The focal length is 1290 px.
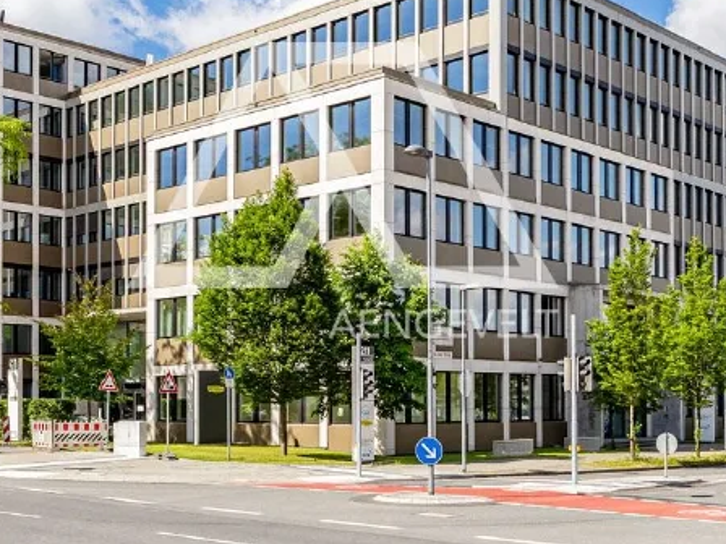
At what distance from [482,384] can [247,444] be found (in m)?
9.96

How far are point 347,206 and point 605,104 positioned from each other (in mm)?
18933

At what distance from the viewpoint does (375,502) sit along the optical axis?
29.1 meters

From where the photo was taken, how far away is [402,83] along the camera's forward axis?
48.4 meters

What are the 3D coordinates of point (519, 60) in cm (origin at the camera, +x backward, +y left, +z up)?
(-5462, -668, 902)

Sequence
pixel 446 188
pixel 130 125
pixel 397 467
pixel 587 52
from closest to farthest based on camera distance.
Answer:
pixel 397 467, pixel 446 188, pixel 587 52, pixel 130 125

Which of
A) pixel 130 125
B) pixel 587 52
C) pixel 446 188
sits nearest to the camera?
pixel 446 188

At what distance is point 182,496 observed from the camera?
30.8 meters

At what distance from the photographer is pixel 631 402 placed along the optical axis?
4697cm

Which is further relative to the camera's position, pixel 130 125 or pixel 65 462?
pixel 130 125

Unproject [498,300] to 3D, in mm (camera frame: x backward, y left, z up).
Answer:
(-53408, -5581, -1154)

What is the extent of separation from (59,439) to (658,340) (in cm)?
2376

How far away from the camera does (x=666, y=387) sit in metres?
48.4

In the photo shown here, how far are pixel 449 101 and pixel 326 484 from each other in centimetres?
2045

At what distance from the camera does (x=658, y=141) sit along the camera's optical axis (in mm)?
67275

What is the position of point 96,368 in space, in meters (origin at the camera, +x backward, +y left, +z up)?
(-63.04, 13.01, -4.69)

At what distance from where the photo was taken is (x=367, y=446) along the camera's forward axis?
42.5m

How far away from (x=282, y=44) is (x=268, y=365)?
23213 millimetres

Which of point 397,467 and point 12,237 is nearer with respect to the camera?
point 397,467

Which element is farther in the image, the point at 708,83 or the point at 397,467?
the point at 708,83

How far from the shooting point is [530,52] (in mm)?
55411

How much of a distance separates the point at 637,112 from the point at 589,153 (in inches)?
262

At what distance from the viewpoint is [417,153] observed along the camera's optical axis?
30.6 meters
